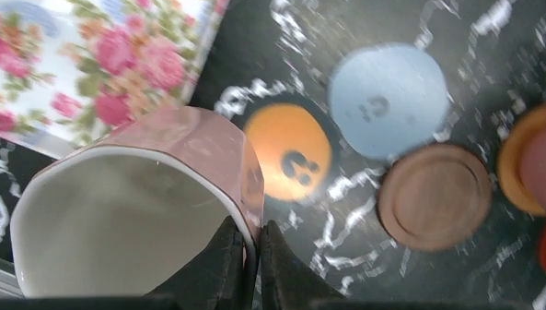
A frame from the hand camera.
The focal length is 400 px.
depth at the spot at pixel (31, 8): 265 mm
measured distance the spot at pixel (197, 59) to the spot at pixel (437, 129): 185 mm
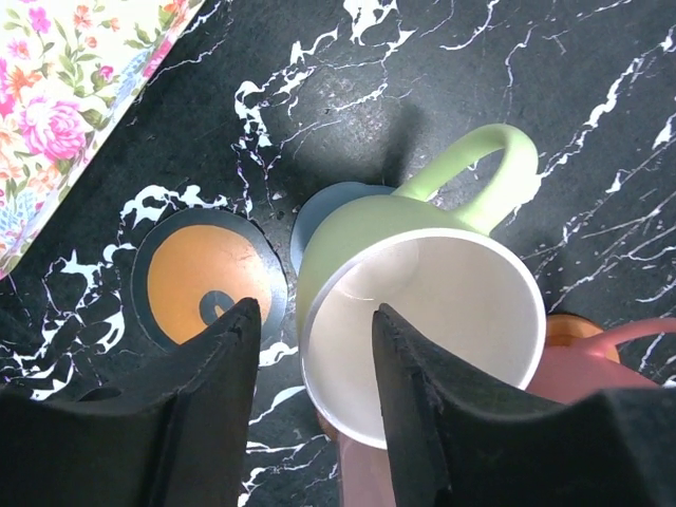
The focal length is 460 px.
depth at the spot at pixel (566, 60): 228 mm
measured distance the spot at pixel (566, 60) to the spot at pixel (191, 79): 182 mm
